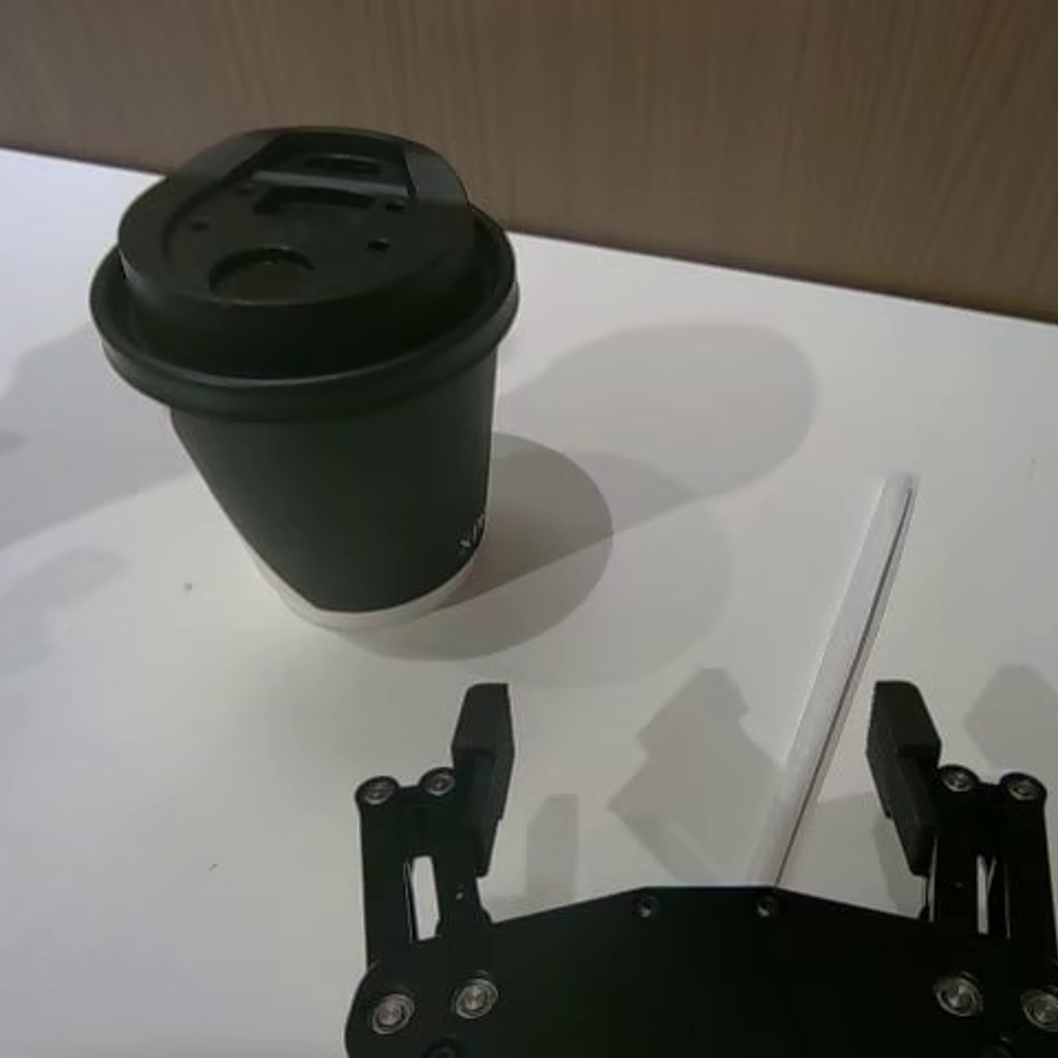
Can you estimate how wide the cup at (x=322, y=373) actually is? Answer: 8.6 cm
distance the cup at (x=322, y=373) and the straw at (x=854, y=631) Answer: 16.1 cm
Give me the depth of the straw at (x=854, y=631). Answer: 25.1 cm
